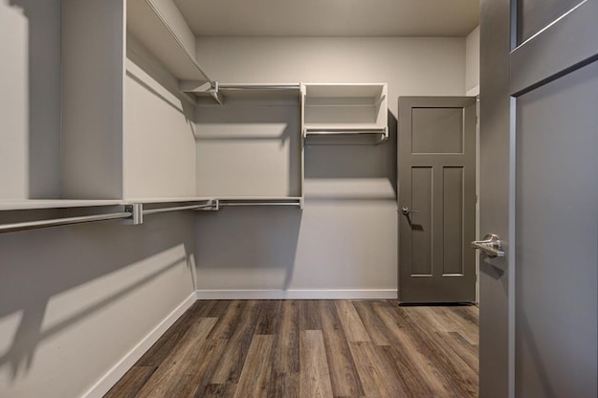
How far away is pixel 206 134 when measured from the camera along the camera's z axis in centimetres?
280

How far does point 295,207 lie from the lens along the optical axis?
2847mm

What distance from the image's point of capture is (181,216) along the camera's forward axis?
2.48 m

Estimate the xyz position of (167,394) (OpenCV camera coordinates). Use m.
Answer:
(-0.71, 1.05, 1.51)

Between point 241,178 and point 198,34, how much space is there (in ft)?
4.81

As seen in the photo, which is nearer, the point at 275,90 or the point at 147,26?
the point at 147,26

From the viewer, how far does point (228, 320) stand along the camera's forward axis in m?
2.36

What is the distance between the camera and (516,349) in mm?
796

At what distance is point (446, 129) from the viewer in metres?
2.66

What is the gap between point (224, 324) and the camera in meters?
2.30

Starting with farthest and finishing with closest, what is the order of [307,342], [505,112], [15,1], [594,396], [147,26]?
[307,342] > [147,26] > [15,1] > [505,112] > [594,396]

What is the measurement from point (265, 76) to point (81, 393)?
270 cm

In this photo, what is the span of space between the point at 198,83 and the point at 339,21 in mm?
1384

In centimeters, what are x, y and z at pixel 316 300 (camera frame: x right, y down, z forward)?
(17, 101, 280)

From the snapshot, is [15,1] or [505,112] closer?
[505,112]

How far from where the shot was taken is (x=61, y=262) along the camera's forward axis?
1.23m

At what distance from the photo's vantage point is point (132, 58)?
5.70 ft

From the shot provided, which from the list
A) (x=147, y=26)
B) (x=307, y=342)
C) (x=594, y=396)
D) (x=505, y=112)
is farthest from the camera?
(x=307, y=342)

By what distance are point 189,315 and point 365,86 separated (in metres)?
2.57

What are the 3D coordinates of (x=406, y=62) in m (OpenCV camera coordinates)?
(1.07, -1.37, 2.84)

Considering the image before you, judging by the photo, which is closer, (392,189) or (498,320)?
(498,320)

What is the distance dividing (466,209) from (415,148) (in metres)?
0.75

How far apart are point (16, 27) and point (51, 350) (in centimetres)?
130
